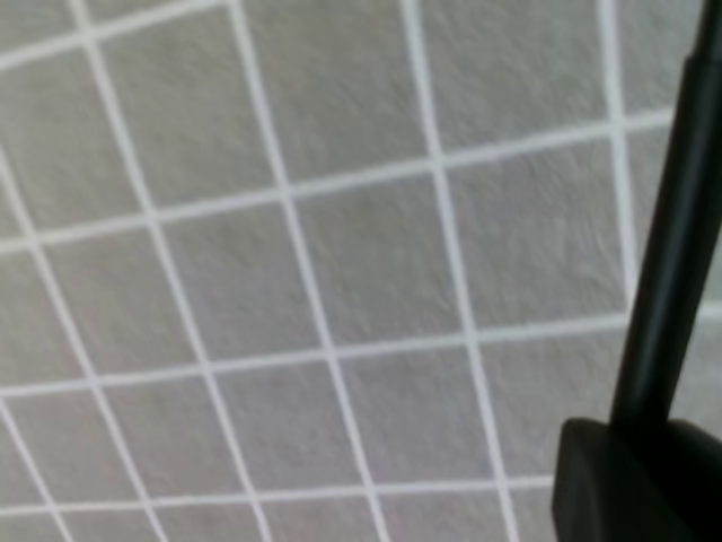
I'm checking: the spot at column 416, row 404 further than 400 mm from the camera?
A) No
B) Yes
A
Which is more close to camera, the spot at column 152, row 403 or the spot at column 565, row 176?
A) the spot at column 152, row 403
B) the spot at column 565, row 176
B
Say the depth of the spot at column 467, row 426.
A) 564 mm
B) 275 mm
C) 192 mm
D) 394 mm
C
Let me know the depth of the spot at column 89, row 209.
A) 195 mm
B) 317 mm
A
From the spot at column 535, row 478, how far is the spot at column 89, row 209?
A) 146 mm
B) 220 mm
A
dist the spot at column 467, row 426 to the spot at column 152, row 403?
A) 12 mm
B) 97 mm
C) 25 mm
D) 49 mm
B
What depth would a depth sensor at the camera report for the spot at column 535, row 478?
A) 70 mm
B) 116 mm
C) 42 mm
D) 193 mm
D
